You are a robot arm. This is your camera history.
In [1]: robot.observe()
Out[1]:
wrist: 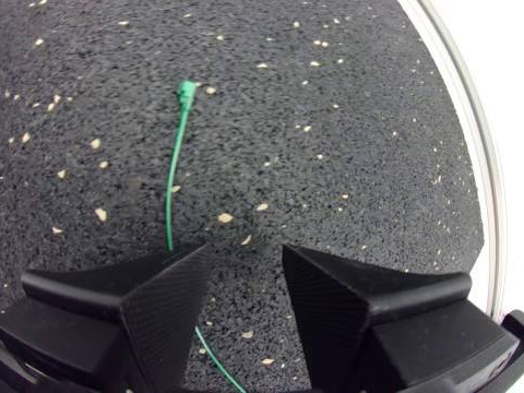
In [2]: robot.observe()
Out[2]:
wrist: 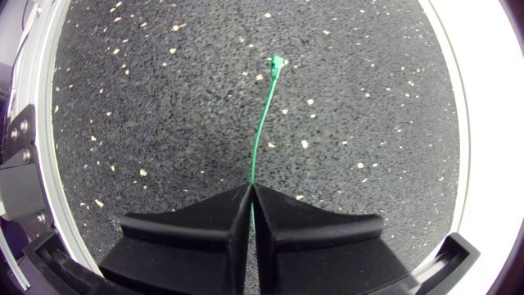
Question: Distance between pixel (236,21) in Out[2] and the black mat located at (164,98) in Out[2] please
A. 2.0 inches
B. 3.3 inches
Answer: B

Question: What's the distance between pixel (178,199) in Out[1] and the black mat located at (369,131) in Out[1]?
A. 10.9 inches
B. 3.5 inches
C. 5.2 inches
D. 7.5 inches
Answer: C

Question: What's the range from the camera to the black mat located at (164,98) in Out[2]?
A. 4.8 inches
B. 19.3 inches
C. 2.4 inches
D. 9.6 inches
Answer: A

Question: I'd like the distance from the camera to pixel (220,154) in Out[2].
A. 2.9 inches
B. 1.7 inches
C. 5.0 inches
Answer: C

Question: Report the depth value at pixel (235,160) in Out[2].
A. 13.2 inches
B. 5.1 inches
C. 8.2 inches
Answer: B

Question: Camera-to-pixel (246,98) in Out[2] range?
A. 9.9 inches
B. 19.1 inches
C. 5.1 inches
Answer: C

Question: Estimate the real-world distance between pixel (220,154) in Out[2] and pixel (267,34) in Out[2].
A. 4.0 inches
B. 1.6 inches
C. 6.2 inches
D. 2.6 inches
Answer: A

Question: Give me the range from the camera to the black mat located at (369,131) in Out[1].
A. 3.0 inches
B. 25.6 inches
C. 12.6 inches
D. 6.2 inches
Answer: D

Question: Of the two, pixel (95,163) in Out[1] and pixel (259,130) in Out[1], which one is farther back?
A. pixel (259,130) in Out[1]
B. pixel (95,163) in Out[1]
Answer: A

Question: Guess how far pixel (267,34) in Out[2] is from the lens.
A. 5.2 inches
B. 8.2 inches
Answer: A

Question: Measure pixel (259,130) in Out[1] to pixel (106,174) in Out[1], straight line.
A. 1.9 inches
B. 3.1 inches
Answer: B

